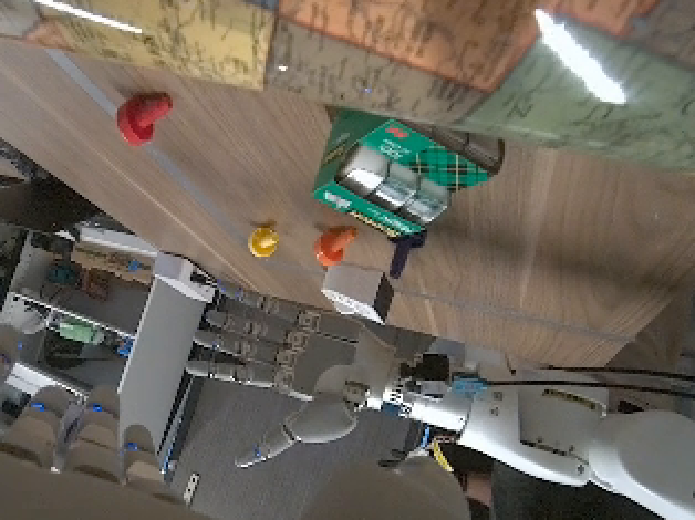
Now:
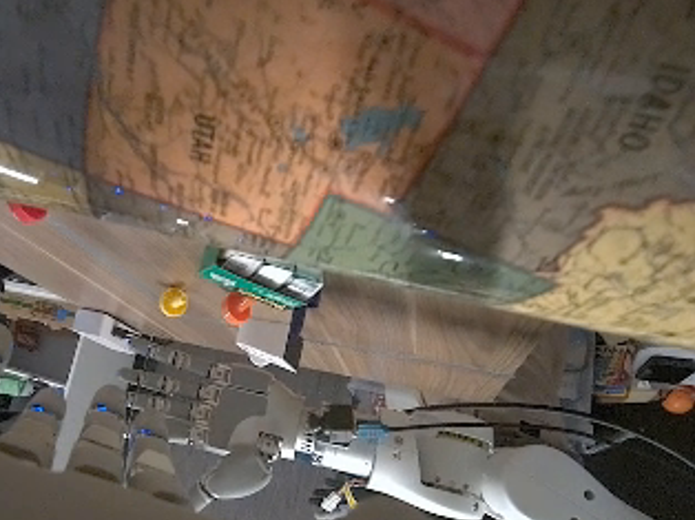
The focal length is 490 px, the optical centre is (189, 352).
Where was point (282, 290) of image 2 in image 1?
[399, 213]
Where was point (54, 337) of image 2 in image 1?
[124, 288]
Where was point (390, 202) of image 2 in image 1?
[630, 19]
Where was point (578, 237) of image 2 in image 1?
out of view
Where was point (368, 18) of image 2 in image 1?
out of view
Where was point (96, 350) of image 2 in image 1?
[171, 298]
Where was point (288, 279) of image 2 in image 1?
[408, 201]
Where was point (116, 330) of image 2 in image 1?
[195, 276]
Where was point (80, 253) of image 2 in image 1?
[174, 187]
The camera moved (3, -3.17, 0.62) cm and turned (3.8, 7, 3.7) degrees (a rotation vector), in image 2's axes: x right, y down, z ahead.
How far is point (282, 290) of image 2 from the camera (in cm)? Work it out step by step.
Match in image 1: (399, 213)
Lens distortion: small, but non-square pixels can throw off triangulation
Depth ≈ 34.2 cm
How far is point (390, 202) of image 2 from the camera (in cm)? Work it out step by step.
Match in image 1: (630, 19)
Lens distortion: small, but non-square pixels can throw off triangulation
Depth ≈ 11.4 cm
